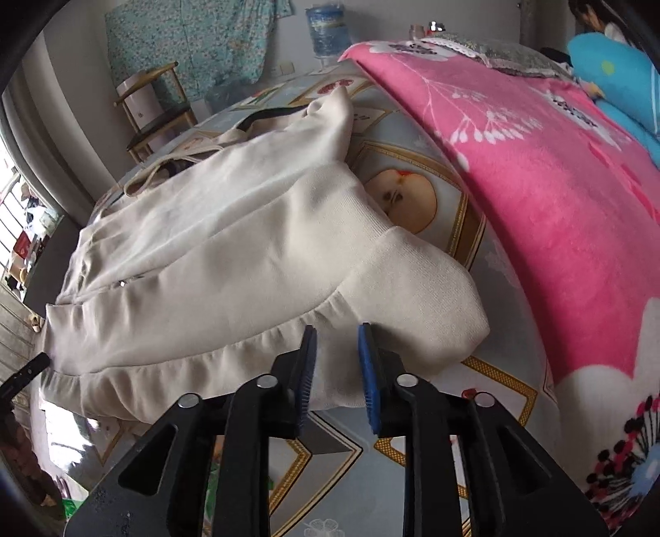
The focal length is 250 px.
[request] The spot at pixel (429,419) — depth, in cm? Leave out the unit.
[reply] 5.9
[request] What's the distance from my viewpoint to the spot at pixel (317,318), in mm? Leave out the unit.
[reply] 137
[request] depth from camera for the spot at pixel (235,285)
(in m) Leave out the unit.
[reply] 0.165
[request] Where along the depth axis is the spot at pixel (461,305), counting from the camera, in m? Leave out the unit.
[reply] 0.105
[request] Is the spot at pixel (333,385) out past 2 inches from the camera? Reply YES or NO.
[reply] YES
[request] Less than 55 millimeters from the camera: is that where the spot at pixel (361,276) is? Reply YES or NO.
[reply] NO
